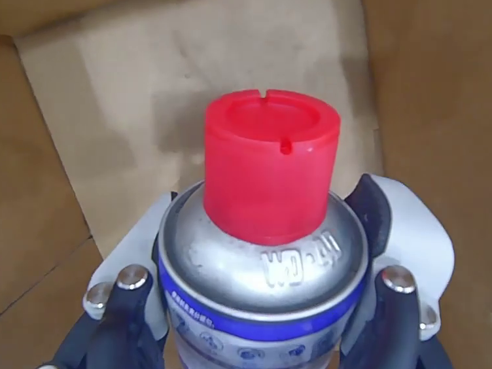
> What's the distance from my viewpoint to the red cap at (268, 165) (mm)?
around 64mm
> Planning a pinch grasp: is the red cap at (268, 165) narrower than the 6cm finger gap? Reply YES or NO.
YES
